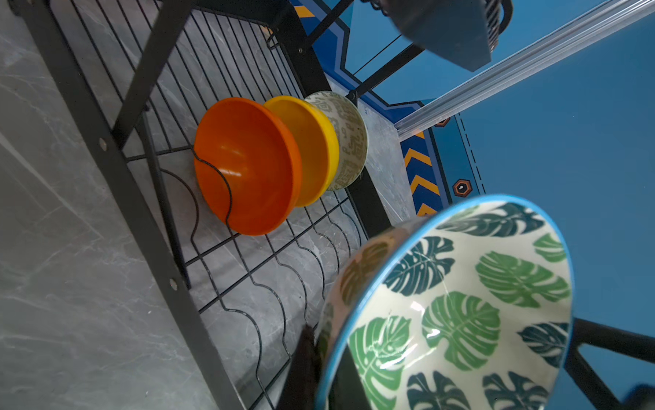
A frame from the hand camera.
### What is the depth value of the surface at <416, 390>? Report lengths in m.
0.132

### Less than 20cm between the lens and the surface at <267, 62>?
no

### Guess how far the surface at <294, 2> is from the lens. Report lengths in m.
0.399

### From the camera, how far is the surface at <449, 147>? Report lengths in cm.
68.0

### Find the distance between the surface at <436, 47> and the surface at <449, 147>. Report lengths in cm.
69.1

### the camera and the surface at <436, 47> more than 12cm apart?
no

